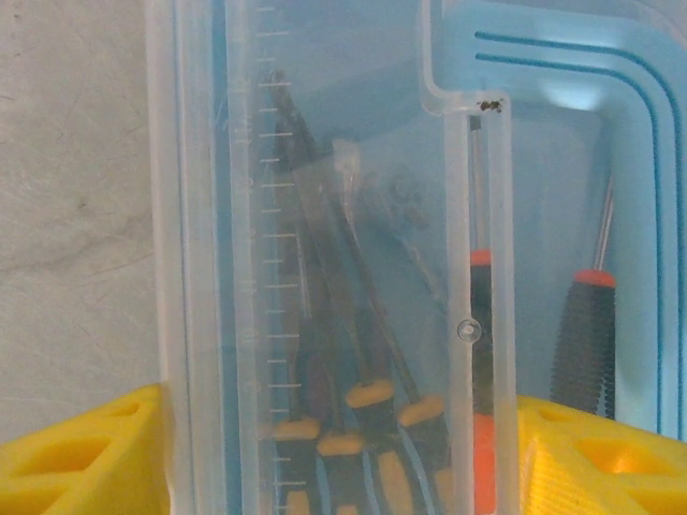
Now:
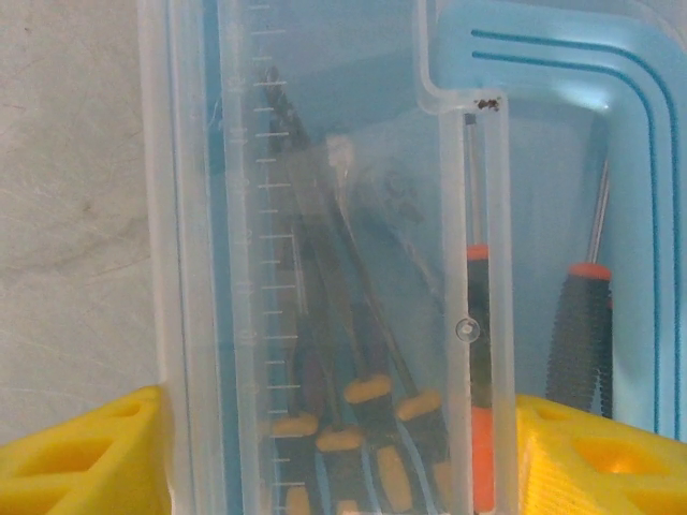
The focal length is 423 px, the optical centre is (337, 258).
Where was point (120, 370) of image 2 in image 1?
[117, 374]
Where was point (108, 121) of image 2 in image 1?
[105, 116]
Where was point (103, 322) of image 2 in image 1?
[99, 324]
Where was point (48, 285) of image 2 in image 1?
[39, 287]
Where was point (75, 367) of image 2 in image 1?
[68, 372]
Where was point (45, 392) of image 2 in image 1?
[35, 400]
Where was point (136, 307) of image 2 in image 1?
[135, 308]
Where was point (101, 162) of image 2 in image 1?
[97, 158]
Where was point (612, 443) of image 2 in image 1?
on the gripper
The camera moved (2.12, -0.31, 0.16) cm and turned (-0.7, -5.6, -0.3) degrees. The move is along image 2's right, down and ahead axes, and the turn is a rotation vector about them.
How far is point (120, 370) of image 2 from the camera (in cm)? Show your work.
In image 1: (117, 374)
Lens distortion: small
Corrected for the turn = (117, 374) rotated by (0.7, 5.6, 0.3) degrees = (167, 363)
Parallax in x = 167 - 120 = 47 px
Pixels from centre = 167 - 337 = -170 px
Depth = (focal length · move right - pixels from centre · move ahead) / parallax = (423 · 2.12 - (-170) · 0.16) / 47 = (896.76 - (-27.2)) / 47 = 923.96 / 47 = 19.7 cm
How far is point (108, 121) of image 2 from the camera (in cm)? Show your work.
In image 1: (105, 116)
Lens distortion: small
Corrected for the turn = (105, 116) rotated by (0.7, 5.6, 0.3) degrees = (156, 116)
Parallax in x = 156 - 108 = 48 px
Pixels from centre = 156 - 337 = -181 px
Depth = (focal length · move right - pixels from centre · move ahead) / parallax = (423 · 2.12 - (-181) · 0.16) / 48 = (896.76 - (-28.96)) / 48 = 925.72 / 48 = 19.3 cm
